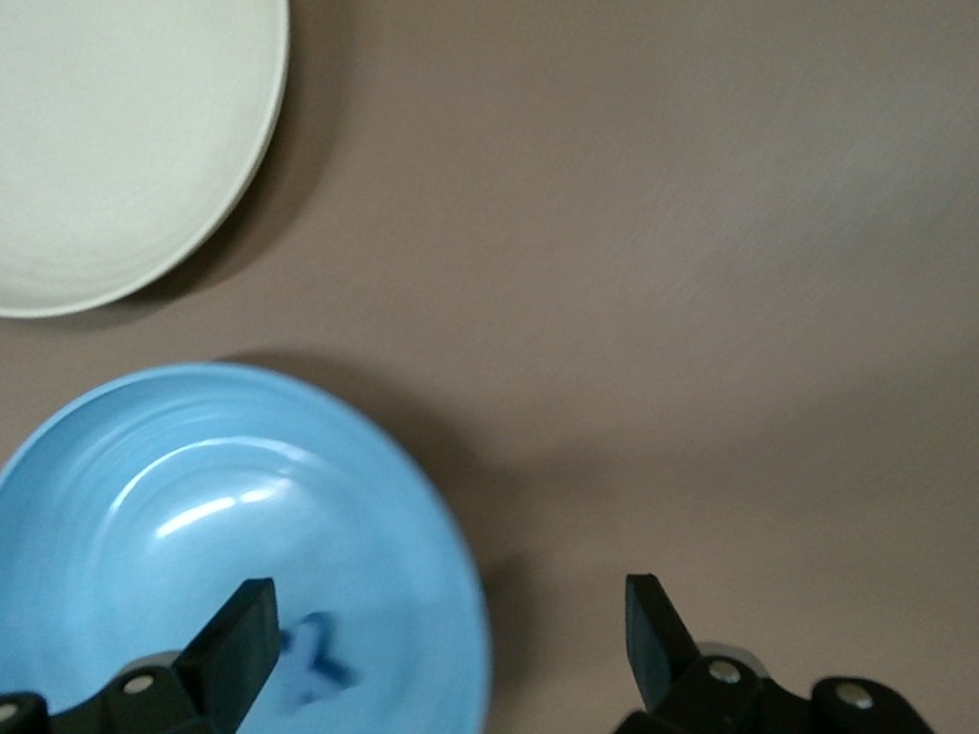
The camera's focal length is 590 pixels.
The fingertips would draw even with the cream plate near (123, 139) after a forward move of 3.0 inches.
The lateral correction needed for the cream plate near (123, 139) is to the left.
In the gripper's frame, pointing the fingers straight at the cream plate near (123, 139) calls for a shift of 5.0 inches to the left and 5.5 inches up.
